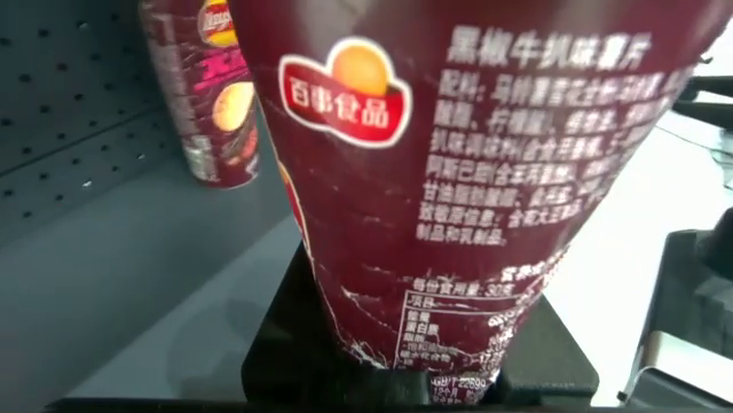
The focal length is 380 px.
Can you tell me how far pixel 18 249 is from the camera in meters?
0.282

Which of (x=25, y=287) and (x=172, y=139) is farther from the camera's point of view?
(x=172, y=139)

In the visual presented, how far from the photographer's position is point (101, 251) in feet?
0.963

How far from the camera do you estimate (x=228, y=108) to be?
285 millimetres

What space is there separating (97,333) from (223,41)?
0.210 meters

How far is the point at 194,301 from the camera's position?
27.9 centimetres

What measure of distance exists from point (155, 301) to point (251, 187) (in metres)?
0.143

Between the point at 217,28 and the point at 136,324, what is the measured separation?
0.204 metres

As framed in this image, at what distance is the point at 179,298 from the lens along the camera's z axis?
278 mm

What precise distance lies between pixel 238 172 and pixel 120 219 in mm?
104

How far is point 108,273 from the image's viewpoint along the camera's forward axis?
281mm

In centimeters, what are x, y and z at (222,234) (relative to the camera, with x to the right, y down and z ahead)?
(-12.3, 1.8, 32.8)

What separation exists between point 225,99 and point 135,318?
0.167 meters

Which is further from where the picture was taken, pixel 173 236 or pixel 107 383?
pixel 173 236

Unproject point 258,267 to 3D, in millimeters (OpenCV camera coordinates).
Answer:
(-87, 45, 310)

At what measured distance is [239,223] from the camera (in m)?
0.340

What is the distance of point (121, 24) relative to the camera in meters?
0.279

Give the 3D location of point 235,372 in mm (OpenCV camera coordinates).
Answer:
(-85, 104, 248)

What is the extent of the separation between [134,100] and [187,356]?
212mm

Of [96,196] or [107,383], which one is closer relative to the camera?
[107,383]

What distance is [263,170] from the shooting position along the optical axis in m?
0.398
